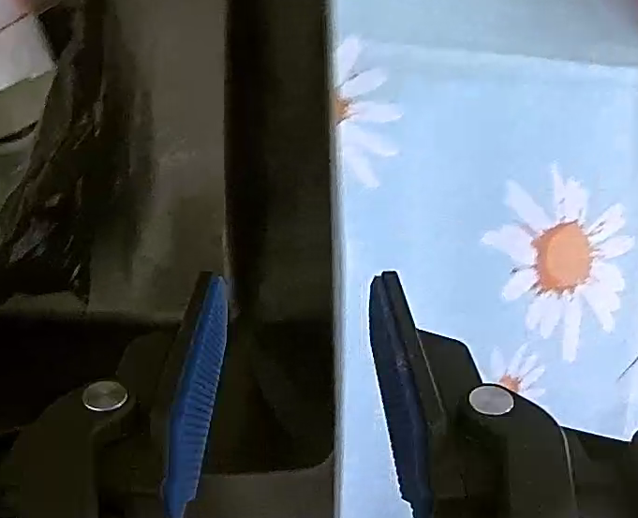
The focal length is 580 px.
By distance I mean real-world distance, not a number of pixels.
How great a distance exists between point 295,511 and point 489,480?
12.4 centimetres

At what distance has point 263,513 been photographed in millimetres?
177

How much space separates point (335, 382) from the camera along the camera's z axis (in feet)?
0.58

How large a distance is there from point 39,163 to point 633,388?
0.813 feet

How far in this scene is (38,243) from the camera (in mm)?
201

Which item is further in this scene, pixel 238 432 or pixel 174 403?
pixel 238 432

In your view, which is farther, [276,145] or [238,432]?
[276,145]

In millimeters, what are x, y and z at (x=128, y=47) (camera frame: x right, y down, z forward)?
(-117, -126, 321)

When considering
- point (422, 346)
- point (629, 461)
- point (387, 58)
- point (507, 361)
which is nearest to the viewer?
point (629, 461)

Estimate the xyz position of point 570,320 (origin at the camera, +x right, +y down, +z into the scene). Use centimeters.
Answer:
(9.0, 2.5, 19.6)

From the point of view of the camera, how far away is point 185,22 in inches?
12.83

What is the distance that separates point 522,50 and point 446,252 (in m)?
0.08

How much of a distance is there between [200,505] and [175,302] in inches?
7.19

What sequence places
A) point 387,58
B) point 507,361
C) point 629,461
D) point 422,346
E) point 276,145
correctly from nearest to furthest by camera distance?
1. point 629,461
2. point 422,346
3. point 387,58
4. point 507,361
5. point 276,145

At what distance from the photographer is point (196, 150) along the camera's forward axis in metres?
0.34

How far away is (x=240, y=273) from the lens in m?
0.34

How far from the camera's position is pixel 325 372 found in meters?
0.19

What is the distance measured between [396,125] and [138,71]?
0.21m

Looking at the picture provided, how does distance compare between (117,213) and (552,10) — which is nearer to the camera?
(552,10)

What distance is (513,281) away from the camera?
18.9cm

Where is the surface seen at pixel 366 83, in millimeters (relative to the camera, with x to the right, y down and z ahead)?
(15, -53, 169)

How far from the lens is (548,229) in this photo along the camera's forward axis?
19.0cm

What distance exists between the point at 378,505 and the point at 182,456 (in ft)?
0.42
